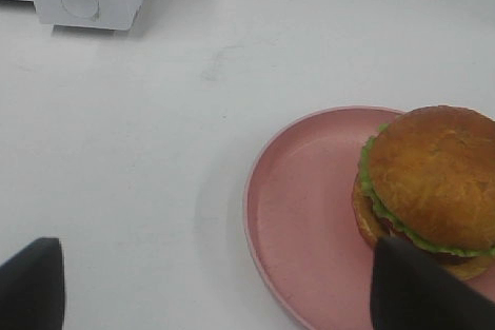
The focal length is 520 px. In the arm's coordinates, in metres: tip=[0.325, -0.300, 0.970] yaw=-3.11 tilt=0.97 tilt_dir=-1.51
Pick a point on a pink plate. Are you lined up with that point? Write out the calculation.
Pink plate: pixel (299, 221)
Going straight down, the gripper lands: below the picture
Offset right in the picture: about 0.056 m
Offset up in the picture: about 0.128 m
Picture right, in the arm's axes = (cos(yaw), sin(yaw)) = (cos(-3.11), sin(-3.11)) = (-1.000, -0.032)
Picture up, in the arm's axes = (-sin(yaw), cos(yaw)) = (0.032, -1.000)
Move = offset right * picture right + offset up * picture up = 0.056 * (-1.000, -0.032) + 0.128 * (0.032, -1.000) = (-0.052, -0.130) m
Target = tip + move = (0.325, -0.300) + (-0.052, -0.130) = (0.273, -0.430) m
Distance to move = sqrt((-0.052)^2 + (-0.130)^2) = 0.140 m
Lined up (within 0.02 m)? 0.140 >= 0.02, so no
